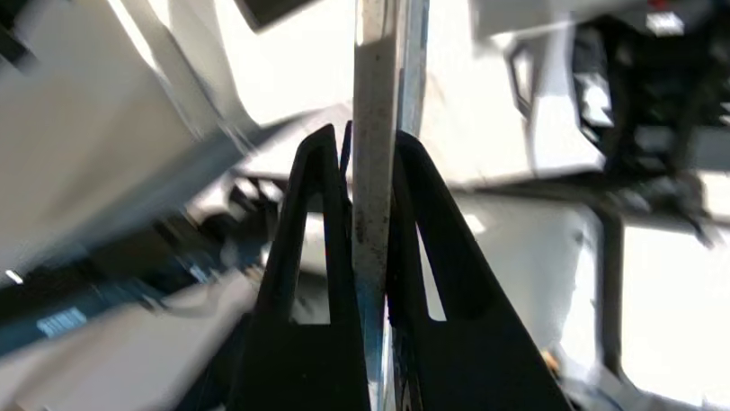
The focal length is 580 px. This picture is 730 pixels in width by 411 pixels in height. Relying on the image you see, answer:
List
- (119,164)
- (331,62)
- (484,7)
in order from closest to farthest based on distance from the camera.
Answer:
(484,7) → (331,62) → (119,164)

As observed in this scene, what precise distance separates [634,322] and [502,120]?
0.914 meters

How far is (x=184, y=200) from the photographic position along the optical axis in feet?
2.751

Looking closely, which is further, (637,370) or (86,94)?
(86,94)

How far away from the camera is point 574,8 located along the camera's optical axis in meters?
0.432

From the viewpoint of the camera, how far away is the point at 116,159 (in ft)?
2.555

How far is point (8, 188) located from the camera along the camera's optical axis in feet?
2.292

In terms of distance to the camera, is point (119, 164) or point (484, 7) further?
point (119, 164)

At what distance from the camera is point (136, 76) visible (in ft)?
2.626

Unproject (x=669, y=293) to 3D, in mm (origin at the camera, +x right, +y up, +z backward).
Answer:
(234, -67, -481)

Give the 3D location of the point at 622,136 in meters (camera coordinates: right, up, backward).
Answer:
(0.472, 0.130, -1.119)

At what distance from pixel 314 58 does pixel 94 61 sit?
0.353 metres

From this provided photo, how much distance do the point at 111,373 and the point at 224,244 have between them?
217.8cm

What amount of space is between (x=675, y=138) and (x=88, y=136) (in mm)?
967

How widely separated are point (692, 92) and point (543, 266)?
0.753m

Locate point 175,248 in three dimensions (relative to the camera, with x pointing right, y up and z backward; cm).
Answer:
(-22.6, -5.2, -67.7)

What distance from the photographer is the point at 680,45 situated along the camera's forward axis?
1.106 meters

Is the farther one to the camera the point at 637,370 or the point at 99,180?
the point at 99,180

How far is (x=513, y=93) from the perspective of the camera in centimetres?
131.5

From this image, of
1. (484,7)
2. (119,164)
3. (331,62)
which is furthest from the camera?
(119,164)

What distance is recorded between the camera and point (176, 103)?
31.39 inches

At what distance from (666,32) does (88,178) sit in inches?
40.76

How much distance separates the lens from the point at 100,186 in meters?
0.764
